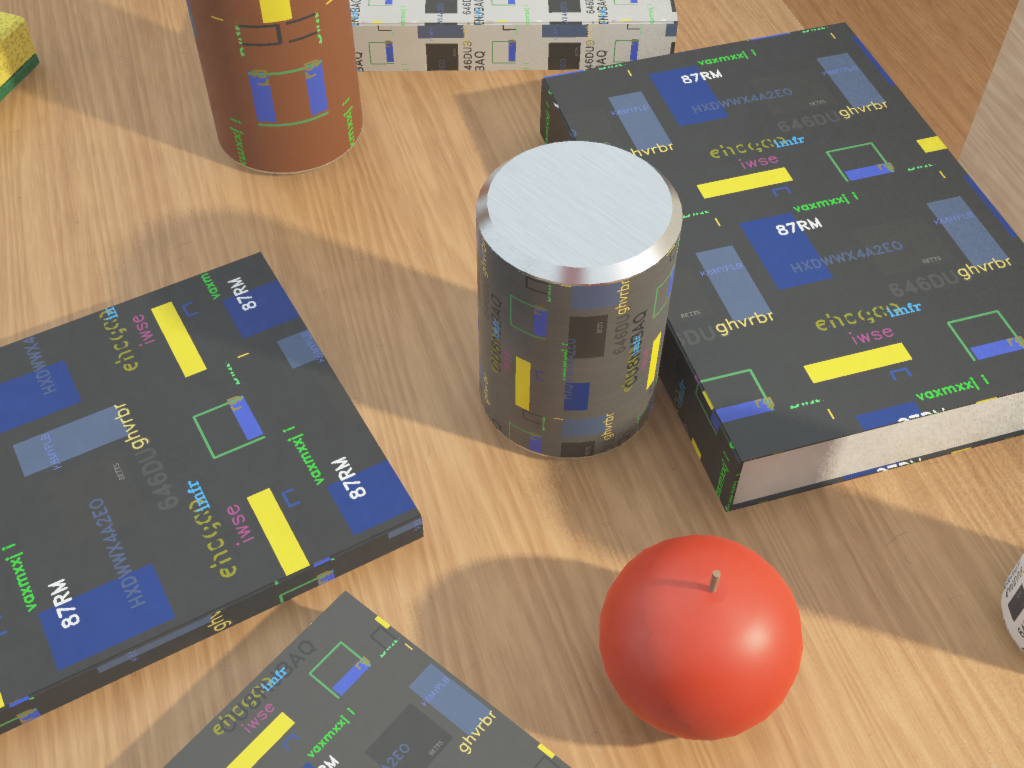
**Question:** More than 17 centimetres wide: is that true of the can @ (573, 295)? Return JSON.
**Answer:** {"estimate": false}

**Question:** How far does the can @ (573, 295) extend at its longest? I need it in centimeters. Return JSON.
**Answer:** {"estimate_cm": 12.6}

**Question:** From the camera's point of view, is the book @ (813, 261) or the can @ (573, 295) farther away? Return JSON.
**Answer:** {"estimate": "book"}

